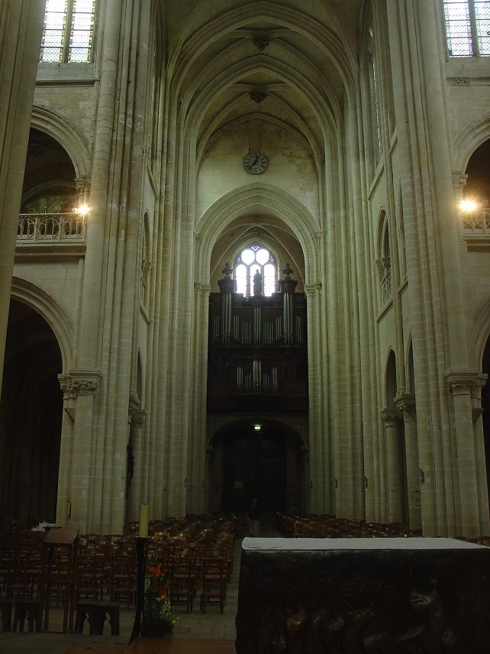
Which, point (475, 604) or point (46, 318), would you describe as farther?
point (46, 318)

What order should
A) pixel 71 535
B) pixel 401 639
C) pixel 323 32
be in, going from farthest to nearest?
pixel 323 32, pixel 71 535, pixel 401 639

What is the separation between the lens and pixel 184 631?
9242 millimetres

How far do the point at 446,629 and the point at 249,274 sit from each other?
3551cm

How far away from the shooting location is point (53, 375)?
28.6 m

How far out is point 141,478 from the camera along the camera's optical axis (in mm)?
22203

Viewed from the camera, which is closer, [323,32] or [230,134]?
[323,32]

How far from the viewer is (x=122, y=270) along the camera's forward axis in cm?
1831

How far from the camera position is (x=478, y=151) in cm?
2156

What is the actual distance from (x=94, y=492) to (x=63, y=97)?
37.6 feet

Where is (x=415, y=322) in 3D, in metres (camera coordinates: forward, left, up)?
(17.03, -4.37, 0.13)

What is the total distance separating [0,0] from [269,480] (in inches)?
1287

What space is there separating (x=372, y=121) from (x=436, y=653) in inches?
910

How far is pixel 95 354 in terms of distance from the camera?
17.4 metres

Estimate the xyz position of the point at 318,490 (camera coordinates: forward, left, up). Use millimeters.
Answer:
(31938, -3536, -7859)

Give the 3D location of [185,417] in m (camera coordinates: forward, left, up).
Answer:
(28.38, 2.52, -3.86)

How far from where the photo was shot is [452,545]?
568 centimetres

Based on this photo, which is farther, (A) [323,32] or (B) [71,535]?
(A) [323,32]

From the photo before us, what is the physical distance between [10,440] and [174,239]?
35.0 ft

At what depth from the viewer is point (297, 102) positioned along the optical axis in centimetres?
3428

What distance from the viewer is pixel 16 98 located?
9094 millimetres

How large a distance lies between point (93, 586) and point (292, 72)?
26501 millimetres

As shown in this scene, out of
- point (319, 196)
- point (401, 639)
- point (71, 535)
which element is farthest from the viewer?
point (319, 196)
